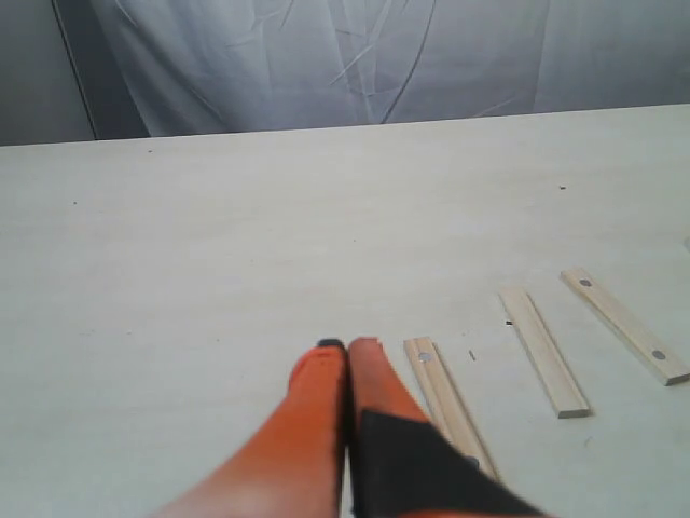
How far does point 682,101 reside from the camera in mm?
820

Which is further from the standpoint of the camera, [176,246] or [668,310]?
[176,246]

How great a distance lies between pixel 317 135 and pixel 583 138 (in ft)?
1.023

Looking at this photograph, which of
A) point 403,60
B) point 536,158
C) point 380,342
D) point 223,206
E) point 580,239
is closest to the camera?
point 380,342

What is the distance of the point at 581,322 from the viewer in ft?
1.232

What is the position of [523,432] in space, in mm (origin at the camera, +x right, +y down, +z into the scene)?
(103, 112, 305)

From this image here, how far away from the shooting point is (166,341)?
0.368 m

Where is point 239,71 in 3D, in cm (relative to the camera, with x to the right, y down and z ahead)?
(-14.7, -23.2, 75.8)

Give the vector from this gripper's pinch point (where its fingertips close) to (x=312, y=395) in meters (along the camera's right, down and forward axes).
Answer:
(-0.007, -0.005, -0.030)

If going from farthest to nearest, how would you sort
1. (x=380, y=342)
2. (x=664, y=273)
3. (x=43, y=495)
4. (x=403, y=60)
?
(x=403, y=60)
(x=664, y=273)
(x=380, y=342)
(x=43, y=495)

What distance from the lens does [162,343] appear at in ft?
1.206

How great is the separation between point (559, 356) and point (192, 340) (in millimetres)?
246

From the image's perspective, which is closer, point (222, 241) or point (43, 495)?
point (43, 495)

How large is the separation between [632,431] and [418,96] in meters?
0.581

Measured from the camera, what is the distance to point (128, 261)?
44.3 cm

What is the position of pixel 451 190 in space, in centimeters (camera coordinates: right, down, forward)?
(10.8, -4.5, 52.9)

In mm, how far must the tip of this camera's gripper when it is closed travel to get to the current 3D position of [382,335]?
253

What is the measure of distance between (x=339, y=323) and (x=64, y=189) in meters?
0.343

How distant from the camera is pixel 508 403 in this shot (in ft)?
1.055

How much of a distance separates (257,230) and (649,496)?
0.341 meters

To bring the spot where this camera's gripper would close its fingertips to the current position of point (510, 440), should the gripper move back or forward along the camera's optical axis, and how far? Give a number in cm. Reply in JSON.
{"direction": "forward", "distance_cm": 18.1}

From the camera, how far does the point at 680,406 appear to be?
31.6 cm

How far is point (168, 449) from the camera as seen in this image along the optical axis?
301mm

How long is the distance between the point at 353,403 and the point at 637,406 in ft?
0.948

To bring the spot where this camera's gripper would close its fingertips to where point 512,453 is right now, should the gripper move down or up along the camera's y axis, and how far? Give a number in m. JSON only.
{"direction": "down", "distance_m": 0.088}

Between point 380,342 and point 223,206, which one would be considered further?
point 223,206

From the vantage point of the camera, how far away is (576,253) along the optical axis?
0.441 metres
